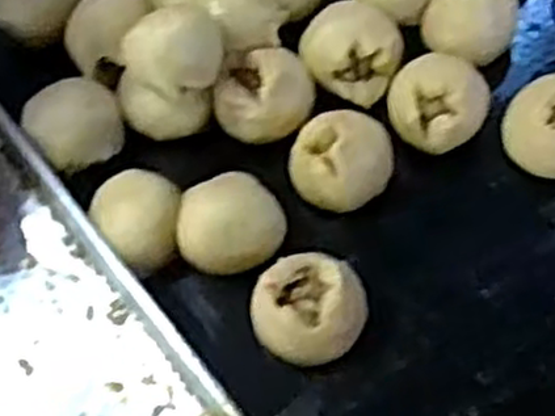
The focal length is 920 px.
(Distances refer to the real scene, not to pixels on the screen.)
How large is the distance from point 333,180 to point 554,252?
0.175 m

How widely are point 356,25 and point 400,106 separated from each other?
0.242 feet

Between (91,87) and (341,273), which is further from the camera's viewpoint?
(91,87)

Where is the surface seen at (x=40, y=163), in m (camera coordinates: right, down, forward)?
(-0.180, -0.034, 0.712)

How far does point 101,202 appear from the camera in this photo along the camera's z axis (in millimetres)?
687

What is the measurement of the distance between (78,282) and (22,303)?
0.044m

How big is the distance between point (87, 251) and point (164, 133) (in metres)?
0.109

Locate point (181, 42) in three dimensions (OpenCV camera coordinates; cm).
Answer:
(-7.0, -12.1, 67.9)

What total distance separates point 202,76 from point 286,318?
0.195 metres

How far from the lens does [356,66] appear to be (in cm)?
72.1

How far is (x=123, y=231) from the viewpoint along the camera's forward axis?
2.181 feet

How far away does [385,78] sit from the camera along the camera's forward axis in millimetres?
732

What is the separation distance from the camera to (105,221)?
0.673 meters

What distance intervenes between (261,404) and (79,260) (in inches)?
7.26

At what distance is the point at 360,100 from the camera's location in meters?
0.733

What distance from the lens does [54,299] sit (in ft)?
2.322

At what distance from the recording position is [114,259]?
2.184 feet

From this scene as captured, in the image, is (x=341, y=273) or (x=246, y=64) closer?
(x=341, y=273)

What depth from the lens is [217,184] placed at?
2.198 feet

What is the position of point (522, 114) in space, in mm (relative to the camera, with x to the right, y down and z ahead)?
(182, -69, 676)

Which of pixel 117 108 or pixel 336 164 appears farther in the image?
pixel 117 108
